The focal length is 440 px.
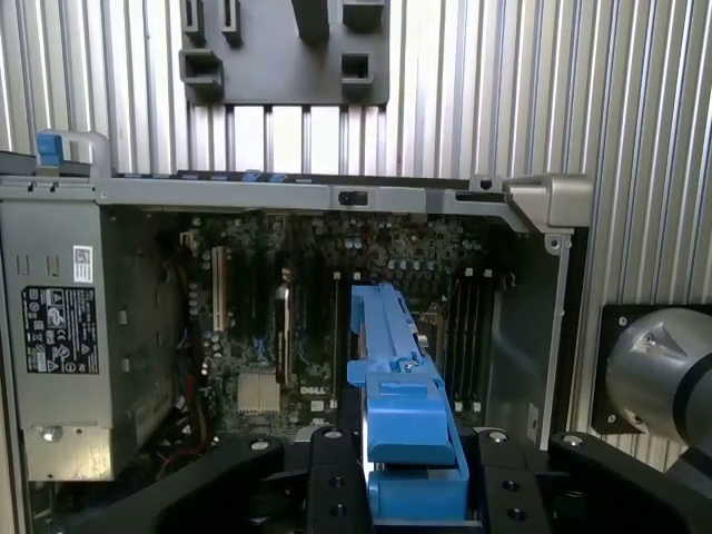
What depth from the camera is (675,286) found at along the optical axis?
19.88 inches

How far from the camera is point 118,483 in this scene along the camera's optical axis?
40.4 centimetres

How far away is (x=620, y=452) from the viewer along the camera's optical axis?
0.105 metres

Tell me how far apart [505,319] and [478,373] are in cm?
7.1

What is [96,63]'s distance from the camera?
43.6 cm

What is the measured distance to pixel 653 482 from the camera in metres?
0.092

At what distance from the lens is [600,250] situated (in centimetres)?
49.2

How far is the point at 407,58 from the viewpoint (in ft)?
1.473

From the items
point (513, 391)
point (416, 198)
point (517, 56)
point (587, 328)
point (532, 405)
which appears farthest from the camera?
point (587, 328)

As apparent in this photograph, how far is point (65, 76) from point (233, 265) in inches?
9.93

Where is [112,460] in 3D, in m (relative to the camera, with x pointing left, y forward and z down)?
(0.184, 0.332, 0.142)

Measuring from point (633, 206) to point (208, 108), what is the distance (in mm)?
471

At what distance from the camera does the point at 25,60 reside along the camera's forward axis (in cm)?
43.4

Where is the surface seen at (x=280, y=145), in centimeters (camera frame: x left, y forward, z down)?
(7.7, 45.6, -13.3)

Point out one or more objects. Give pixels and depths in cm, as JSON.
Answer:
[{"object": "disk", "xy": [395, 379], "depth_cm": 12.4}]

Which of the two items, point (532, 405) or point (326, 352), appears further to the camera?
point (326, 352)

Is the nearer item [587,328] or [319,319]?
[319,319]

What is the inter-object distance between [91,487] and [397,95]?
1.544 feet
